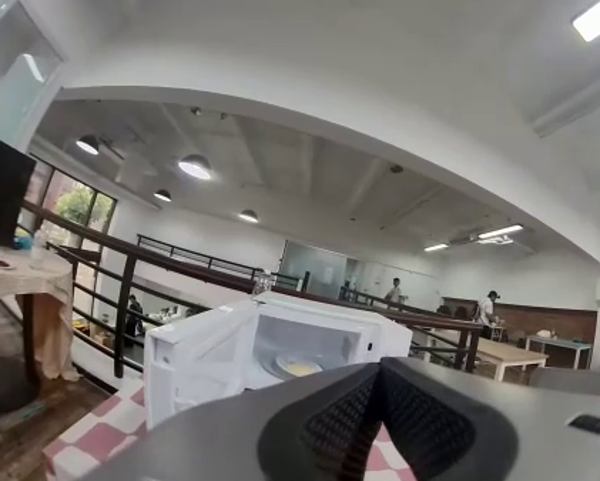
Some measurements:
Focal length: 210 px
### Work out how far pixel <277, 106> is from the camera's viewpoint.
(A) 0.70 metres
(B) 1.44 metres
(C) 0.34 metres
B

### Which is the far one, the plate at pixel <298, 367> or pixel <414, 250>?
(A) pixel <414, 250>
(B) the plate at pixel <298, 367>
A

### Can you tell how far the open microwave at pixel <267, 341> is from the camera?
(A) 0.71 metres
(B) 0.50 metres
A

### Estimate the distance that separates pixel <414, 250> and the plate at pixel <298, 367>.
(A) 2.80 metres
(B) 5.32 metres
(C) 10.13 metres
B

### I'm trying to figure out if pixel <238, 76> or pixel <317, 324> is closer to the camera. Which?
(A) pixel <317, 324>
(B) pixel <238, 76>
A

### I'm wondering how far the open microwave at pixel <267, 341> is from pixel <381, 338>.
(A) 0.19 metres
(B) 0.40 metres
B

